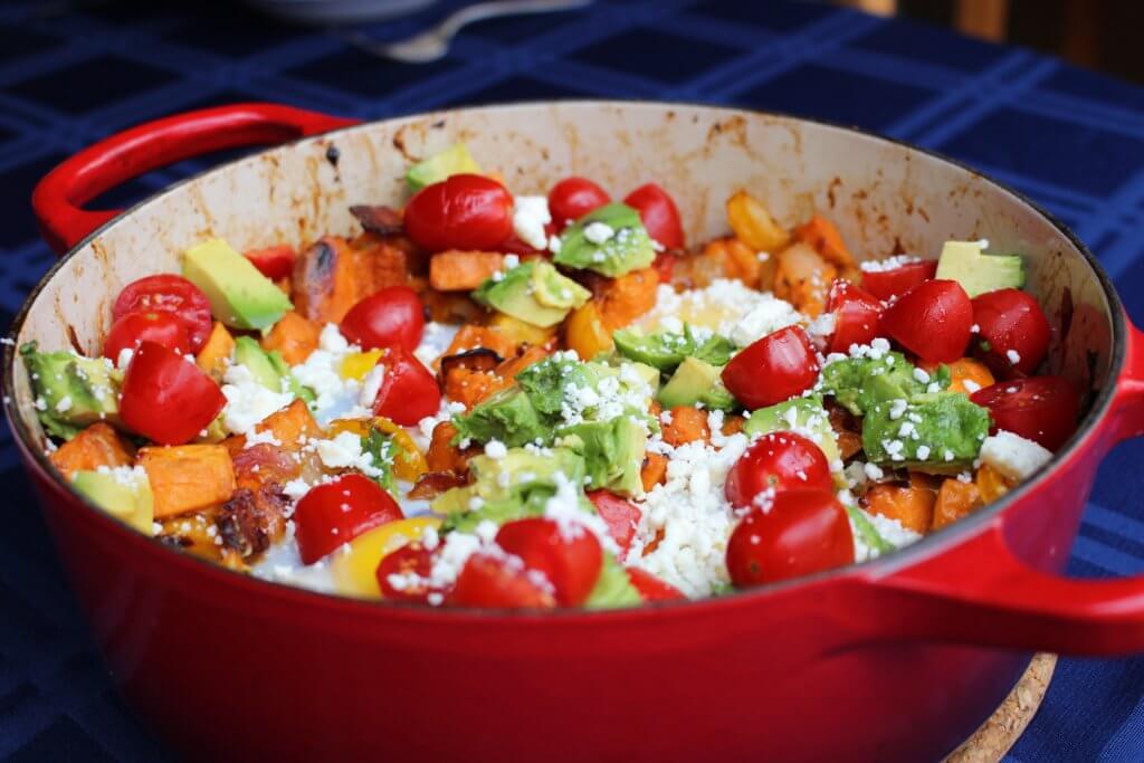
the diced sweet potato at (188, 477) width (real) = 2 cm
estimated 3D distance, the red pot handle at (158, 153) to the red cherry tomato at (791, 539) = 25 cm
real length of the red cherry tomato at (791, 539) = 3 cm
the red cherry tomato at (791, 539) depth = 41 cm
the red pot handle at (158, 153) distance from lens = 57 cm
